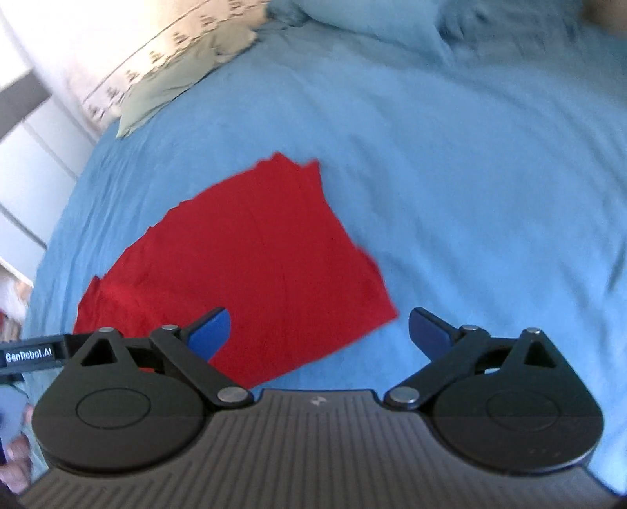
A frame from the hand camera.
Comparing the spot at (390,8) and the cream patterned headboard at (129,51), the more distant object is the cream patterned headboard at (129,51).
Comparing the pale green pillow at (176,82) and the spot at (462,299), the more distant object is the pale green pillow at (176,82).
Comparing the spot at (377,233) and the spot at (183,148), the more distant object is the spot at (183,148).
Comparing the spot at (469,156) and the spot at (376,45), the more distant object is the spot at (376,45).
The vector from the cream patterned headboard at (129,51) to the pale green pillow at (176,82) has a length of 50.4 cm.
